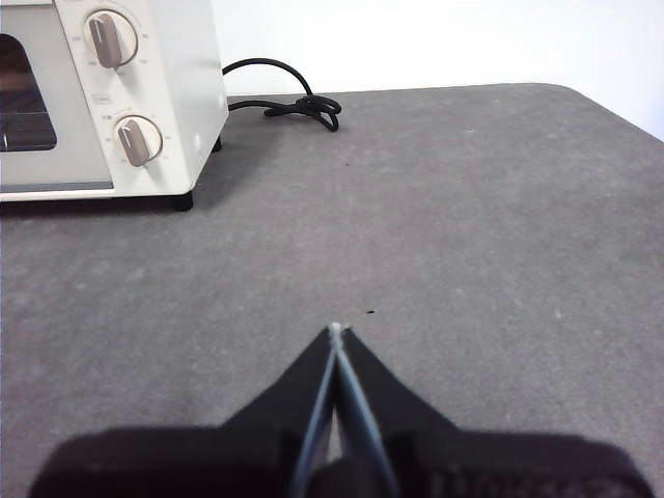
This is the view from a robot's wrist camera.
| depth to point (245,187) | 481 millimeters |
| depth to point (86,412) | 256 millimeters |
| depth to point (36,336) | 304 millimeters |
| depth to point (639,254) | 368 millimeters |
| depth to point (406,289) | 337 millimeters |
| depth to point (297,317) | 315 millimeters |
| measured distance point (297,317) to point (639,254) | 272 millimeters |
| straight-line distance point (406,289) to point (245,187) | 225 millimeters |
